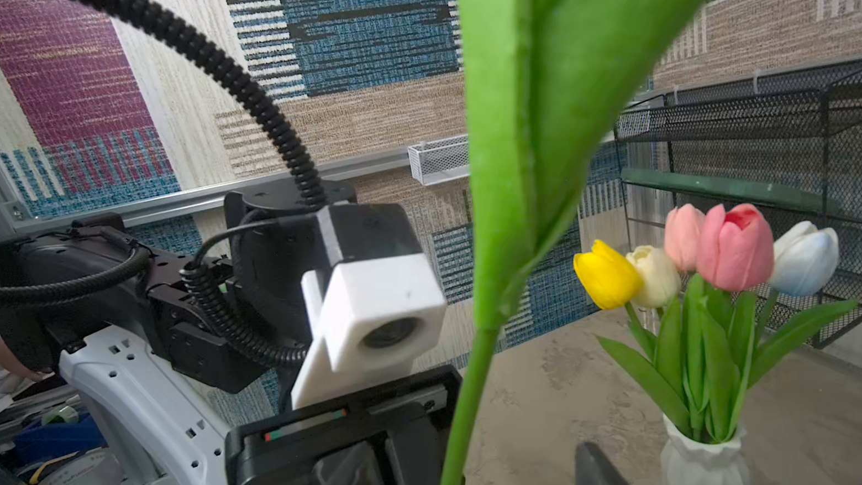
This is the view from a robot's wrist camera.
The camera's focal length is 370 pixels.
which direction should the robot hand go, and how much, to face the small white vase at (703, 480) straight on Move the gripper 16.2 centimetres right and 16.5 centimetres down.
what is distance of the small white vase at (703, 480) to the camera 26.7 centimetres.
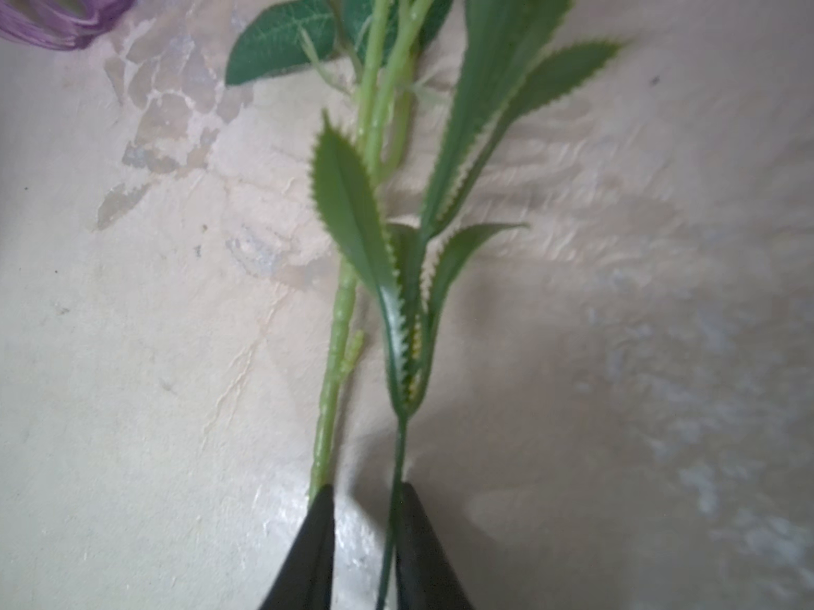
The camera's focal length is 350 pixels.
which direction should the robot hand go, and how much, to face the thin dark stem at (398, 449) straight on Move the gripper 0.8 centimetres right and 1.6 centimetres up.
what is distance of the thin dark stem at (398, 449) to the camera 9.3 centimetres.
